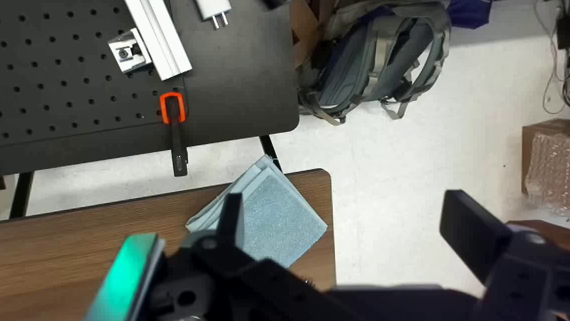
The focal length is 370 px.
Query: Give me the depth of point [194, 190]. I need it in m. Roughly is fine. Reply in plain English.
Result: Point [194, 190] has a depth from the camera of 0.56 m.
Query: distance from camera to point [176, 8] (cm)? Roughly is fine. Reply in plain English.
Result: Relative to the camera, point [176, 8] sits at a depth of 47 cm.
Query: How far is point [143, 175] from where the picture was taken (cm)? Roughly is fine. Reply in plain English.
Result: Point [143, 175] has a depth from the camera of 120 cm.
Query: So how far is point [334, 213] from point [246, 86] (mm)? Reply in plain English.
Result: The vector from point [334, 213] to point [246, 86] has a length of 986 mm.
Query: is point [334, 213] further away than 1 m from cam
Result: Yes
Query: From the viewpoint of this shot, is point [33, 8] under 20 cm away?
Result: No
